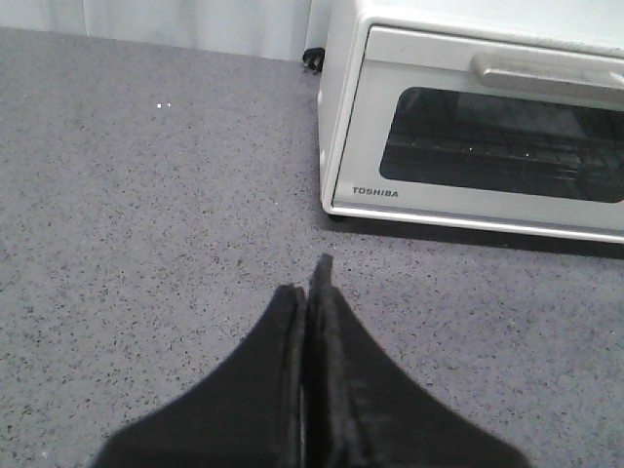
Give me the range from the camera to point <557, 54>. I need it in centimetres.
Roughly 32.1 cm

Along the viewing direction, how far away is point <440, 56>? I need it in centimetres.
Roughly 33.0 cm

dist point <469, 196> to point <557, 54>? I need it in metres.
Roughly 0.135 m

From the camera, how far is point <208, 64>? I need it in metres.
Roughly 0.682 m

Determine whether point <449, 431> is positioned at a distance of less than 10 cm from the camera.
Yes

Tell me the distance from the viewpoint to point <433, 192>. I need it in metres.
Roughly 0.415 m

